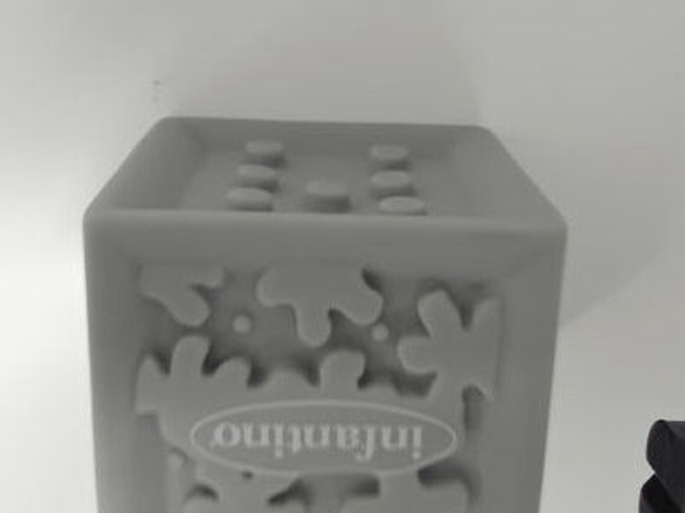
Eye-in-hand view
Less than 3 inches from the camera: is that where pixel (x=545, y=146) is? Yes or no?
no

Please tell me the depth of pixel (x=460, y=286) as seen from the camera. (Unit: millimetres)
104 millimetres

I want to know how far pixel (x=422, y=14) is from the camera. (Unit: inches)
5.5 inches

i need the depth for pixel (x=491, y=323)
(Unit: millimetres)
105 millimetres

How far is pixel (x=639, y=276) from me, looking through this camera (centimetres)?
15.7 centimetres

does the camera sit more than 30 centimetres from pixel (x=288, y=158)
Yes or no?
no

